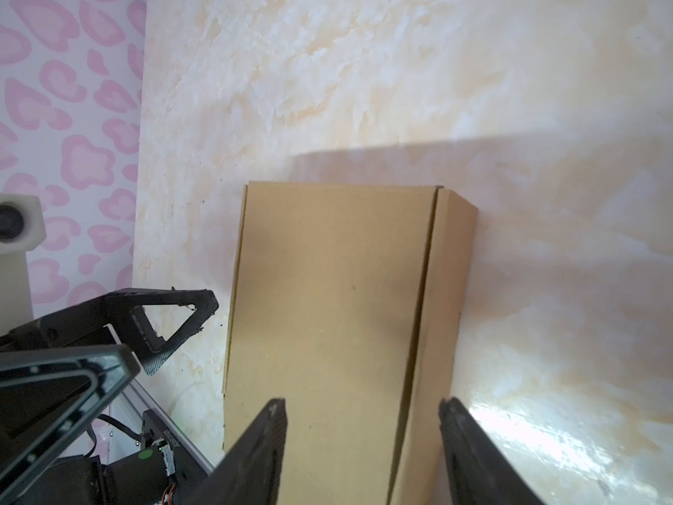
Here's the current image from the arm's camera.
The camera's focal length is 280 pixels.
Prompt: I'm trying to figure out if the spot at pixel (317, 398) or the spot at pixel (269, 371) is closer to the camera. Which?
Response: That would be the spot at pixel (317, 398).

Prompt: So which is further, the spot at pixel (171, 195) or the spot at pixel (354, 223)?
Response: I'd go with the spot at pixel (171, 195).

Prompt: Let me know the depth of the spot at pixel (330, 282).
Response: 15.1 centimetres, roughly.

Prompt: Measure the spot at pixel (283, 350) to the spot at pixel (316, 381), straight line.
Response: ~3.0 centimetres

